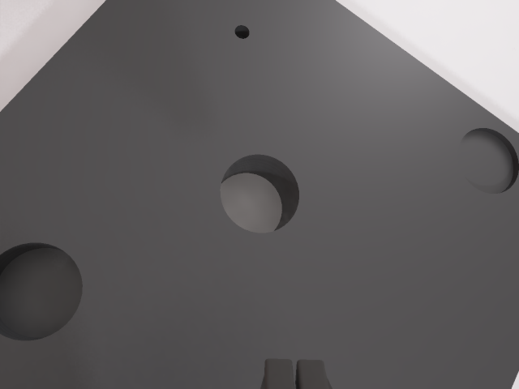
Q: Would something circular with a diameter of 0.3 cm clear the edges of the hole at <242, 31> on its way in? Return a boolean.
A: True
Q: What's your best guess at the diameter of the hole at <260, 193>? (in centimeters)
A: ~3.0 cm
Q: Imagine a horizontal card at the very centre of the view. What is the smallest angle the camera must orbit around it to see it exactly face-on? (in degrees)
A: ~17 deg
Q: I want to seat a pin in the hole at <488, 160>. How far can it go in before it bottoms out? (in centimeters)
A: ~0.3 cm
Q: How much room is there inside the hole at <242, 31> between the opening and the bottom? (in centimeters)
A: ~0.7 cm
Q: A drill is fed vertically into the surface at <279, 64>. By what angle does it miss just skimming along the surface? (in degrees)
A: ~90 deg
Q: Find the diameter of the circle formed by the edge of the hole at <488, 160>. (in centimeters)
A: ~2.9 cm
